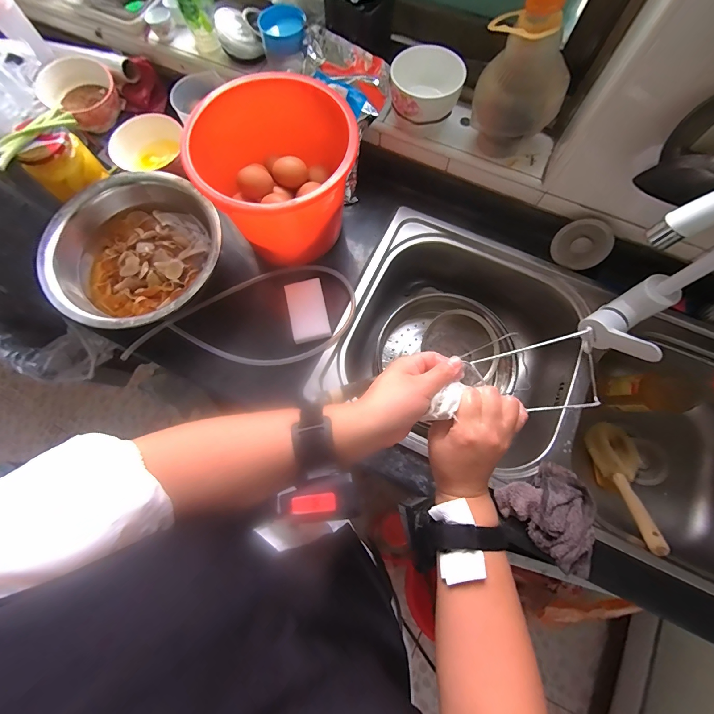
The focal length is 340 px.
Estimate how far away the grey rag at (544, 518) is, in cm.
45.9
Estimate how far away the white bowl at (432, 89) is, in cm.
49.7
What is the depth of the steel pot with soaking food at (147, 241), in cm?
54.9
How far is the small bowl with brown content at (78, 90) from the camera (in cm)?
64.7
